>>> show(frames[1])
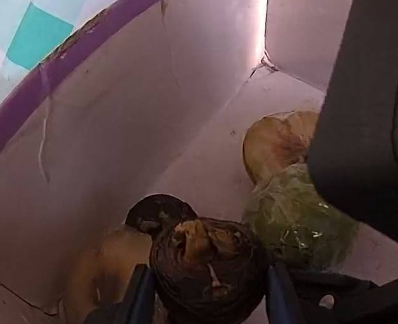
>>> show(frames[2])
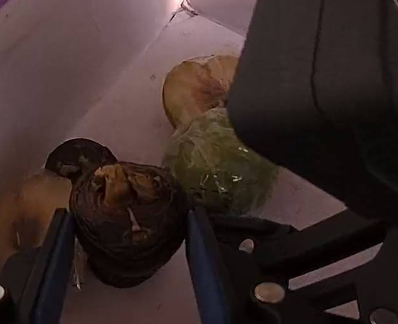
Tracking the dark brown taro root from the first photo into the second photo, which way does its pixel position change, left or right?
left
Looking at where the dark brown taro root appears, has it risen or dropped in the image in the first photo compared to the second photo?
dropped
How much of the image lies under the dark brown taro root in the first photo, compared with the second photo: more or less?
less
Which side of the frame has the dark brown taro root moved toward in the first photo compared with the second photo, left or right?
right
